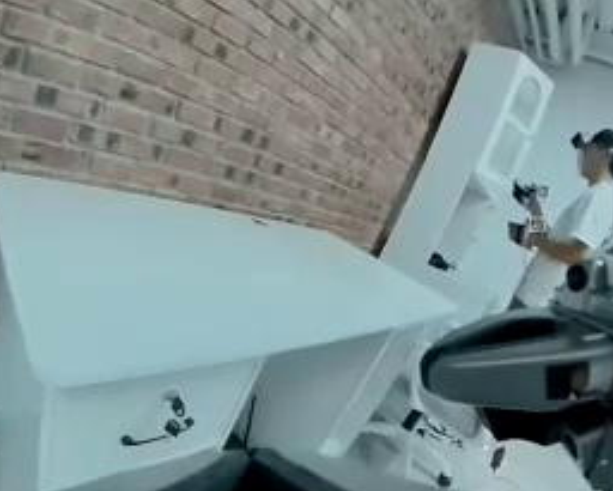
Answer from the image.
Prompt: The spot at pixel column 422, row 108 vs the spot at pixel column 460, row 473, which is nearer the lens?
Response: spot at pixel column 460, row 473

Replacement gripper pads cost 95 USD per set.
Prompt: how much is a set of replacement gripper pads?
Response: 95 USD

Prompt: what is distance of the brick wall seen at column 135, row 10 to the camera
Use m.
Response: 0.65

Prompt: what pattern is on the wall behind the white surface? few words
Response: Rows of bricks, some darker

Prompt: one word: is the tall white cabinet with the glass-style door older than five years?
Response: Unknown

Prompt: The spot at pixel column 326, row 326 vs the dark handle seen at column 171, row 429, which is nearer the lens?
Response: dark handle seen at column 171, row 429

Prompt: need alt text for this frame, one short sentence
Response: A tilted view of a white surface by a wall, with a person in a cap standing at the right near a tall white cabinet.

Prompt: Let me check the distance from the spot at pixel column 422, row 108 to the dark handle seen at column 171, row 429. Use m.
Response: 1.85

